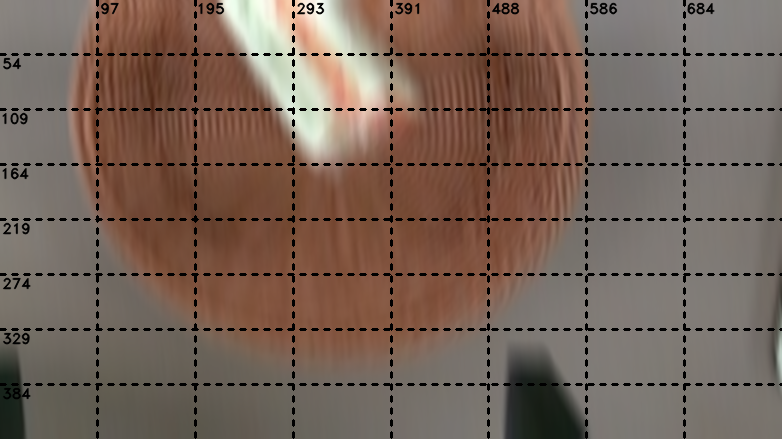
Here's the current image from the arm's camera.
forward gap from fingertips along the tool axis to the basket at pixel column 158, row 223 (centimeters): 34
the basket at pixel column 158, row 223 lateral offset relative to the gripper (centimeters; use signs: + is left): 9
